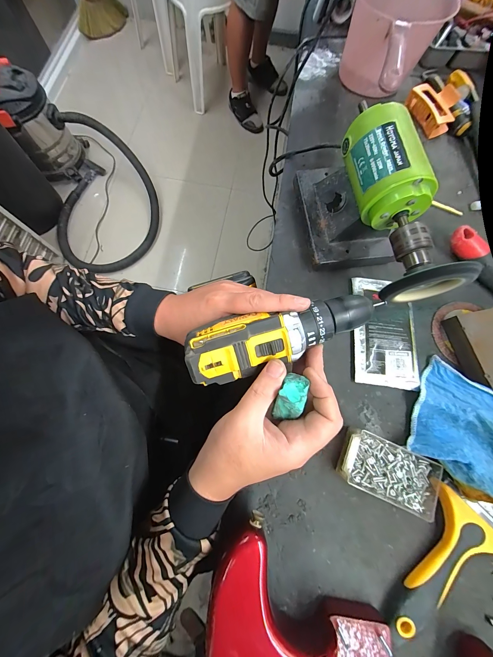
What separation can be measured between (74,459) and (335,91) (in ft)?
2.244

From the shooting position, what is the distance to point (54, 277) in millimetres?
321

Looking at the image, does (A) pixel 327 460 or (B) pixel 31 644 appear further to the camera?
(A) pixel 327 460

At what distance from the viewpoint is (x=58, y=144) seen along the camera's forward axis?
3.626 ft

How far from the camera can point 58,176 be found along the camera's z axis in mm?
1175

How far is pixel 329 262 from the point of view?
1.075ft

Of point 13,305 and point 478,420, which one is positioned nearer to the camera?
point 13,305

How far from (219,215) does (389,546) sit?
135.5cm

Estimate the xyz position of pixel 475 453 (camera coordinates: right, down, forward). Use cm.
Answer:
(22.9, 12.4, 26.0)

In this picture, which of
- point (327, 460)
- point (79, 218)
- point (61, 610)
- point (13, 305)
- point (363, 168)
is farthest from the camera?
point (79, 218)

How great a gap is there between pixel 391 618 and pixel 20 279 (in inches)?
21.29

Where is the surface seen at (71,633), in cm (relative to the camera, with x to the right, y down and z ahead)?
(-13.9, 23.9, 20.0)

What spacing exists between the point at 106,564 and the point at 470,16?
3.110ft

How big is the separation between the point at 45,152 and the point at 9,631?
5.141 feet

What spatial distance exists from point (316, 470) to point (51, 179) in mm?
1655

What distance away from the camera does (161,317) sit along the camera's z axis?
0.303m

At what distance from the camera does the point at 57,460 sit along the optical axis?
0.242 m

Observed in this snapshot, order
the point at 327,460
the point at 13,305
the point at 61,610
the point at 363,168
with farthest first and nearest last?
the point at 327,460, the point at 363,168, the point at 13,305, the point at 61,610

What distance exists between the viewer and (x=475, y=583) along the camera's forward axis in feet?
0.904

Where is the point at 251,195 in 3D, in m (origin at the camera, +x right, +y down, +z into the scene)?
(0.021, -0.692, 1.253)

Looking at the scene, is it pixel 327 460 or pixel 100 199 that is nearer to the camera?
pixel 327 460

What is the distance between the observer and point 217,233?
1.312 m

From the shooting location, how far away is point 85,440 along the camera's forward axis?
26.7 cm
